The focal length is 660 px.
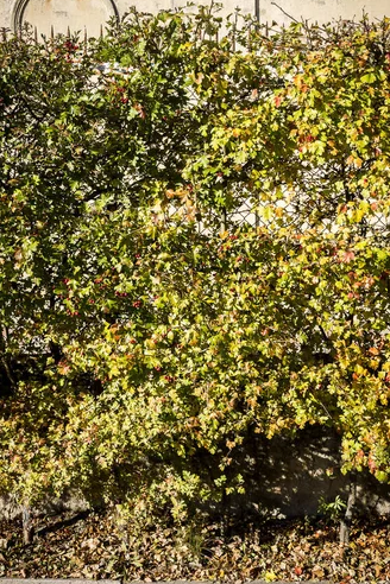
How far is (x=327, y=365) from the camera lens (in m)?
4.73

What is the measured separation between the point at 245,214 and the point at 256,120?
949 millimetres

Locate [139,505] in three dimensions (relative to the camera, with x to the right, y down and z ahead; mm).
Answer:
(-419, 1617, 4992)

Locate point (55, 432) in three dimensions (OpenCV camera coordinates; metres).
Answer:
(-1.11, 1.12, 5.23)

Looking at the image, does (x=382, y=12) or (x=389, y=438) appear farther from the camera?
(x=382, y=12)

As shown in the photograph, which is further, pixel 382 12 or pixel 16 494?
pixel 382 12

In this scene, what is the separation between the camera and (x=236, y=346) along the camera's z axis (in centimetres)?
453

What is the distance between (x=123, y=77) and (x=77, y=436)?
2754 millimetres

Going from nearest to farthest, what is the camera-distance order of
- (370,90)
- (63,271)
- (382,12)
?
(370,90) → (63,271) → (382,12)

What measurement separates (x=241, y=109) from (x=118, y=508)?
3193mm

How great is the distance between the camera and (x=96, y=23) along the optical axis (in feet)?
40.1

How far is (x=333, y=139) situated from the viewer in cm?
448

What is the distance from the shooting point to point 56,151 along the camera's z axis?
507 centimetres

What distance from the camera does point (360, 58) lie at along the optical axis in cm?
454

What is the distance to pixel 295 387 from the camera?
478 centimetres

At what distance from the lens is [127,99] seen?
4.95 m

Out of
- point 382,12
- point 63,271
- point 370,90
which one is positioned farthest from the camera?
point 382,12

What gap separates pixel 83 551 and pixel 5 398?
1420 millimetres

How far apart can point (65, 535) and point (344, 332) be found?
2.98 metres

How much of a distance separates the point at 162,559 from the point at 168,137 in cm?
338

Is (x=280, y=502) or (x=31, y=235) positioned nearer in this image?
(x=31, y=235)

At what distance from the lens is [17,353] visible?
5.36m

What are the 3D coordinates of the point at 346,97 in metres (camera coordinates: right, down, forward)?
(1.01, -1.29, 4.33)
